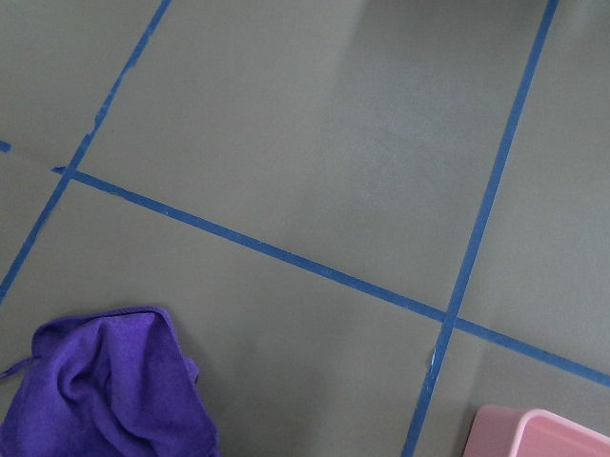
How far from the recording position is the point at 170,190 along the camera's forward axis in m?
0.442

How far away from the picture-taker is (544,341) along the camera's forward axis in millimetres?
396

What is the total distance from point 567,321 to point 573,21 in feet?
1.054

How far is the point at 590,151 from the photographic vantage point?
17.21 inches

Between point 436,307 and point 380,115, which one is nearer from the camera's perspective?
point 436,307

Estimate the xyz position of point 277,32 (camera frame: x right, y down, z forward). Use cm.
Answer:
(-3.1, -21.3, 48.2)

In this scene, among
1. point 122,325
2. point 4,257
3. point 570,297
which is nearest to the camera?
point 122,325

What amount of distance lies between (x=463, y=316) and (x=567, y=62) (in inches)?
11.53

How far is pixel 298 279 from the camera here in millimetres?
417

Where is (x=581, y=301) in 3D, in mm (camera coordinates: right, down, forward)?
(253, 68, 403)

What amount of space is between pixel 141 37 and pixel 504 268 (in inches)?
17.70

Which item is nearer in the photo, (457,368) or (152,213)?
(457,368)

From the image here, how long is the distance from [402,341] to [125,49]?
1.386ft

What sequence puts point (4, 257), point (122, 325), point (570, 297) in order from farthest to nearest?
point (4, 257) → point (570, 297) → point (122, 325)

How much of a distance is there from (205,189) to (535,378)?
1.155 ft

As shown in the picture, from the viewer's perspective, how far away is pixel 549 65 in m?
0.461

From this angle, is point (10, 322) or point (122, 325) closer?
point (122, 325)

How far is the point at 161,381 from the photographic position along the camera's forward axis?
0.382 meters

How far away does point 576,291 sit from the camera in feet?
1.330

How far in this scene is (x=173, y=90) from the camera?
1.538ft

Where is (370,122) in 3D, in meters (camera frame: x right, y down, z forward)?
(0.066, -0.108, 0.452)

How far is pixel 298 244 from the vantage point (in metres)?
0.425

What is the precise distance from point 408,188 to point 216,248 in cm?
19.6
